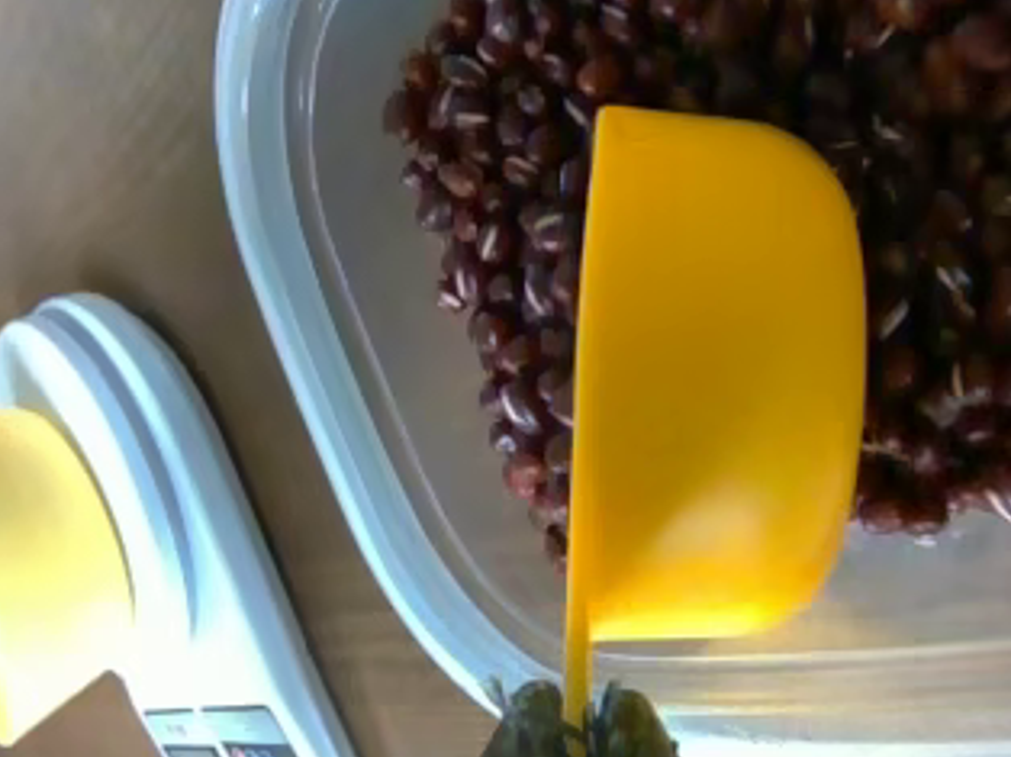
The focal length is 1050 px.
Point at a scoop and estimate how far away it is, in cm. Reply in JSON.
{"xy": [722, 339], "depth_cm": 10.2}
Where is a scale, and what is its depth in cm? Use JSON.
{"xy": [207, 658], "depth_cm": 36.5}
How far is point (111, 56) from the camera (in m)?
0.345
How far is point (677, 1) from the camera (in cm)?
12.6
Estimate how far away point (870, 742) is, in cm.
10.0
